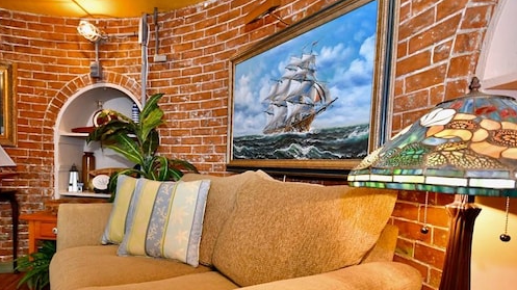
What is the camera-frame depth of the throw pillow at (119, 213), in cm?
185.4
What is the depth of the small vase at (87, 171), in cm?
330.5
